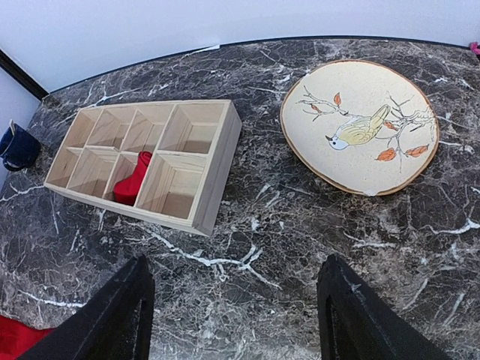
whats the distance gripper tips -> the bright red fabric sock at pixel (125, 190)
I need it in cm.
28.1 cm.
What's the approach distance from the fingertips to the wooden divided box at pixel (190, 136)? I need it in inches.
11.2 in.
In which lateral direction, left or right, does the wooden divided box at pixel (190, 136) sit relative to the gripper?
Left.
